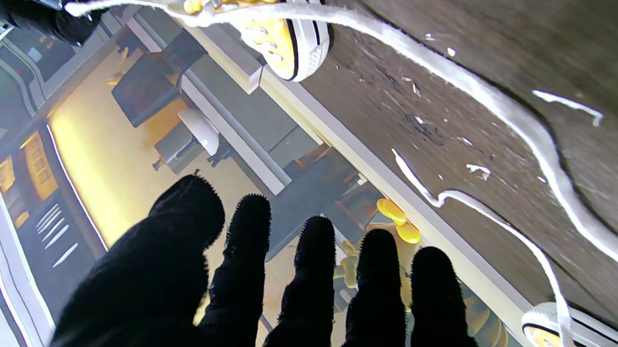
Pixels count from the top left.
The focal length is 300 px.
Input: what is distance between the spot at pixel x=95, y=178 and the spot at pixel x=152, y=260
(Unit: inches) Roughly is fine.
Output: 26 inches
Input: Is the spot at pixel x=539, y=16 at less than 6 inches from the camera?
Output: yes
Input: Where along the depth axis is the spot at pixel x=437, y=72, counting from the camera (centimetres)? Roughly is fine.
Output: 16 centimetres
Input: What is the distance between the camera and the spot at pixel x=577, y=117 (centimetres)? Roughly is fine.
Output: 12 centimetres
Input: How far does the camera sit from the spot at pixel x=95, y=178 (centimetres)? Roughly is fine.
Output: 58 centimetres
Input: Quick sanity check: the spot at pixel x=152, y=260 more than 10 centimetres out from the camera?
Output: no
